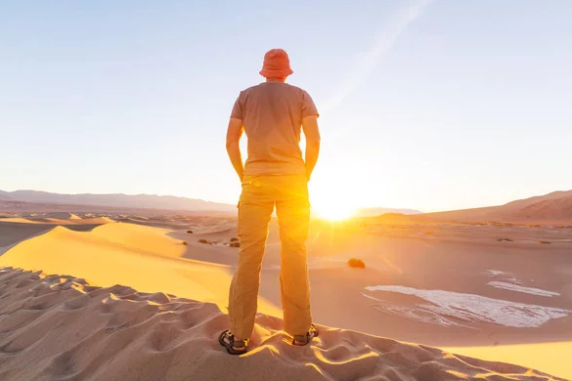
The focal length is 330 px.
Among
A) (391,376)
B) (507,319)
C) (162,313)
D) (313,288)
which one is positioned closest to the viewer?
(391,376)

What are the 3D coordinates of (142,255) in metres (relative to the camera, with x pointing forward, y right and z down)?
(11.33, -4.91, 2.22)

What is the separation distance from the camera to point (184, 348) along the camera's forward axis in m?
2.58

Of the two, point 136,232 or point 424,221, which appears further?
point 424,221

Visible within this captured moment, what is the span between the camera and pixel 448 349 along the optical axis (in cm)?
433

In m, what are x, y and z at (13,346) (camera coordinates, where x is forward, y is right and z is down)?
(3.17, -2.61, 1.49)

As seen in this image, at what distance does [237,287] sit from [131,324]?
1.28 meters

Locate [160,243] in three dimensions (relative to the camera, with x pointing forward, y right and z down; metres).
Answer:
(16.10, -6.07, 2.58)

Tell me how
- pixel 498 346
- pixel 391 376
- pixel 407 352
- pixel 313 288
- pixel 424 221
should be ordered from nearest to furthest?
pixel 391 376 < pixel 407 352 < pixel 498 346 < pixel 313 288 < pixel 424 221

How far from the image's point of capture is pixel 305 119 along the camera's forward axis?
9.81 ft

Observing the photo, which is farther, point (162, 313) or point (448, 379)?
point (162, 313)

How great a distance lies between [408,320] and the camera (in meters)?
6.03

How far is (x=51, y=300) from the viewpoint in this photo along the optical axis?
13.6 ft

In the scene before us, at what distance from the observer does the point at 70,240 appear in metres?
11.6

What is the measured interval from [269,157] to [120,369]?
1.97 metres

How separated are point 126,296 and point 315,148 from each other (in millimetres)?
3177

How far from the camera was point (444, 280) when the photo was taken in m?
9.67

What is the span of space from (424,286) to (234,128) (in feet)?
26.1

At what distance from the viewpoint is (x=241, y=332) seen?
2.67 meters

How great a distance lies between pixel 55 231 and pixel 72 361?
11736 millimetres

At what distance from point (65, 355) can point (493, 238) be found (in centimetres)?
2072

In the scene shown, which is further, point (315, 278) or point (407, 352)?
point (315, 278)

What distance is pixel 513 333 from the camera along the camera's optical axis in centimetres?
559
